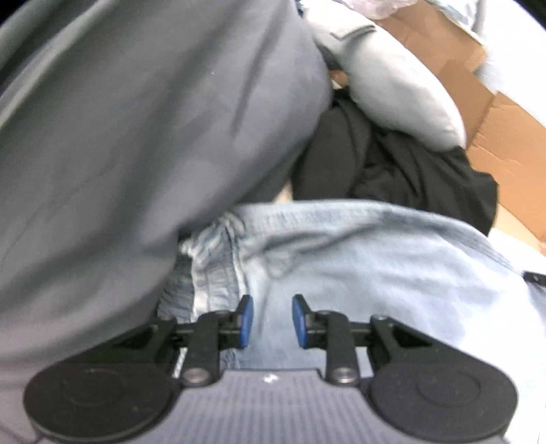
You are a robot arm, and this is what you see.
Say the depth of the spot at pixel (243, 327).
Around 9.8 centimeters

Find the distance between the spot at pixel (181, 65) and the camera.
Around 12.2 centimeters

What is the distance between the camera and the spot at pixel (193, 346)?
Around 7.2 centimeters

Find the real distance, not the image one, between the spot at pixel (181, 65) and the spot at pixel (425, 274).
Around 25.8 centimeters

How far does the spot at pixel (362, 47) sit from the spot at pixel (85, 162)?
Around 24.2 centimeters

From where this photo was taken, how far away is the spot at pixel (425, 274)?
Around 20.5 centimeters

